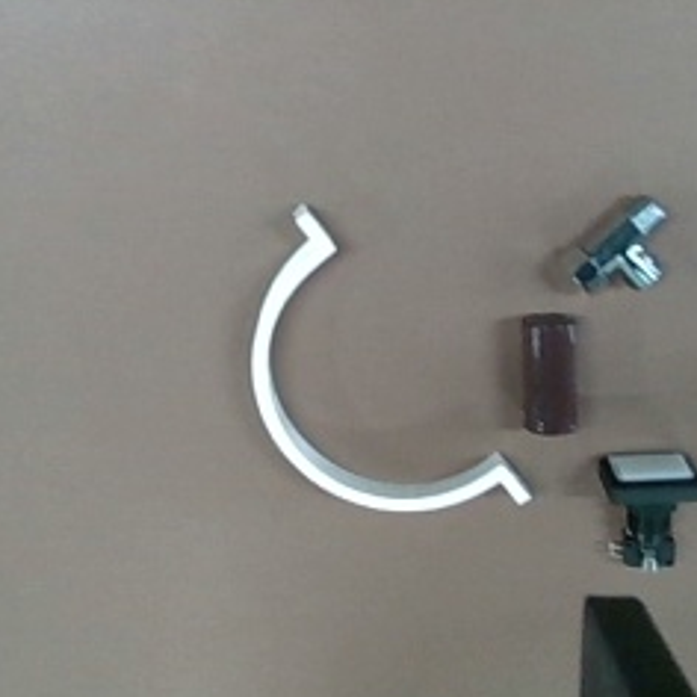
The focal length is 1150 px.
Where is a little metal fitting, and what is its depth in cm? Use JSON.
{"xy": [618, 252], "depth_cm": 60.1}
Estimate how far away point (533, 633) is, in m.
0.652
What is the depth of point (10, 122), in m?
0.614
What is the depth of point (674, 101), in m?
0.608
